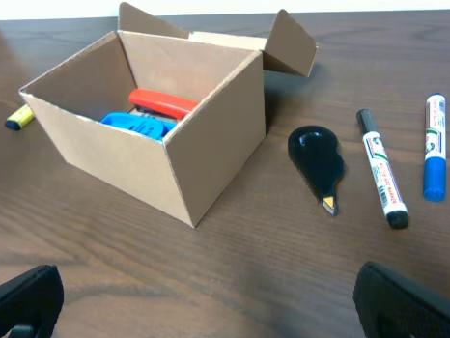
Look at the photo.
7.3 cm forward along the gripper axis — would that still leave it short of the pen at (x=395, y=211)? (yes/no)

Yes

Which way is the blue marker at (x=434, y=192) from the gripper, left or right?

right

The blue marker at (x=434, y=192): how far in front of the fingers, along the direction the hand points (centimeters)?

14.6

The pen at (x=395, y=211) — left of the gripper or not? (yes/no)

No

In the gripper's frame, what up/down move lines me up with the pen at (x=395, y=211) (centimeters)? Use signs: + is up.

-5.3

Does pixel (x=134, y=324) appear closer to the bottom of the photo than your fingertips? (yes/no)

Yes

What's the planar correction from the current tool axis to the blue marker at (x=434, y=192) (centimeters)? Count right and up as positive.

18.1, -4.5

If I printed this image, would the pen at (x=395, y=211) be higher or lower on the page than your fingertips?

Higher

